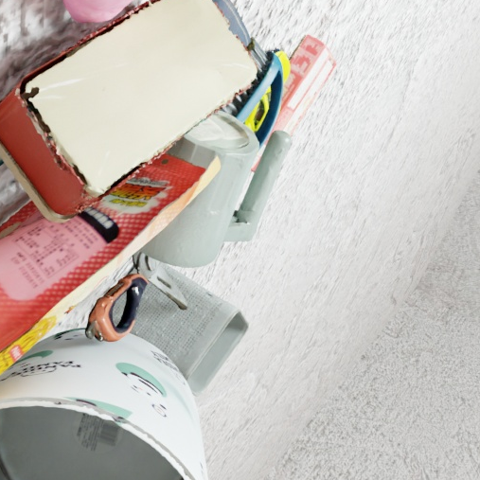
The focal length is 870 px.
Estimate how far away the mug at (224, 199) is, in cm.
68.4
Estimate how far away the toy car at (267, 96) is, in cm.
85.9
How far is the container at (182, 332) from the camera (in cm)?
86.5
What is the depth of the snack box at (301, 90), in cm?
93.2
